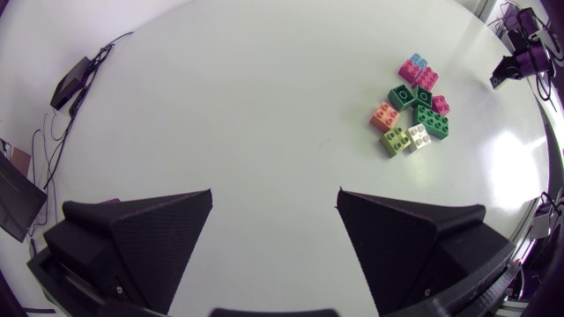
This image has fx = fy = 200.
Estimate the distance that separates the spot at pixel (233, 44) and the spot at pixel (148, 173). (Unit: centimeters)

28.3 centimeters.

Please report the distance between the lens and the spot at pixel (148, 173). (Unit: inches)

10.8 inches.

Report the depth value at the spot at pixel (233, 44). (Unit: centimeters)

35.4 centimeters.

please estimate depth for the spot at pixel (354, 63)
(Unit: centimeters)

30.1 centimeters.

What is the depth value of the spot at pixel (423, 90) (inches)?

9.7 inches.

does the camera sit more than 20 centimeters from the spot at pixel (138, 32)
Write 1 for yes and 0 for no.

1

